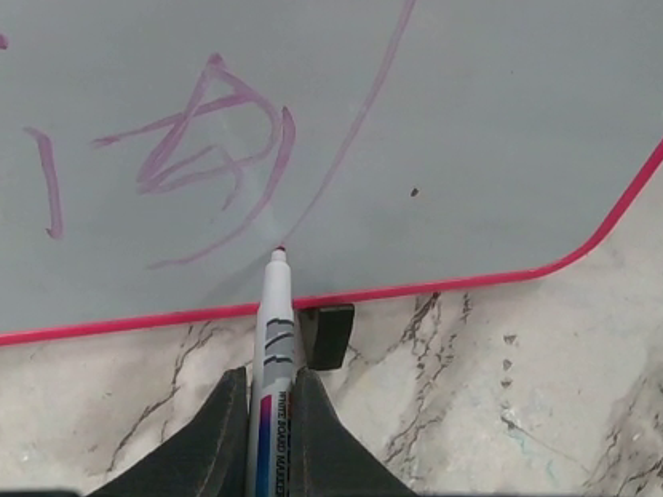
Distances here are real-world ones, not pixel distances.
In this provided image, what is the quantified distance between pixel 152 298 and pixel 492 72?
0.119m

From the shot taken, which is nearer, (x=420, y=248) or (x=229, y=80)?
(x=229, y=80)

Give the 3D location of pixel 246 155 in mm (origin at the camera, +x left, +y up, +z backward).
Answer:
(22, 23, -163)

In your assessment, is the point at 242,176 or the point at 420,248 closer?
the point at 242,176

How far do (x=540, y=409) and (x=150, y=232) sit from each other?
0.573 ft

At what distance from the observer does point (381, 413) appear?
0.240 m

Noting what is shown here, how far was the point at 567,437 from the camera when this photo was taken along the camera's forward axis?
0.839 feet

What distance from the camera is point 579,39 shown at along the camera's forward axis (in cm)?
16.3

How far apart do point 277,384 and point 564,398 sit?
170 mm

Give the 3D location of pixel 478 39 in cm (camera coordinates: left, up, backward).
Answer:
(-3.4, 4.9, -15.4)

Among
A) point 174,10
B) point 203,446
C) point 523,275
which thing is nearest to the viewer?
point 203,446

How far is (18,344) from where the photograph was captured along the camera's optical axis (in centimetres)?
21.5

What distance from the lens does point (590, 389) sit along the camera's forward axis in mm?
265

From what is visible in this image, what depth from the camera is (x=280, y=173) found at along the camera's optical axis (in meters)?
0.170

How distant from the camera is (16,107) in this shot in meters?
0.134

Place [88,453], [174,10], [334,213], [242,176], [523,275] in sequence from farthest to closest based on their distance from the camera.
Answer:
[523,275] → [88,453] → [334,213] → [242,176] → [174,10]

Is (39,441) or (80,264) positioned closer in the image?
(80,264)

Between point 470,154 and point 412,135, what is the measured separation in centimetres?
2.2

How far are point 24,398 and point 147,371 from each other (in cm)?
4.3

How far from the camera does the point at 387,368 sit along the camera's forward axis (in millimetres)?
246

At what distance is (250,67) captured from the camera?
143 mm

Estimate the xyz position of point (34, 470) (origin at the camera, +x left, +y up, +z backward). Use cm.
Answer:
(10.2, -7.6, -20.4)
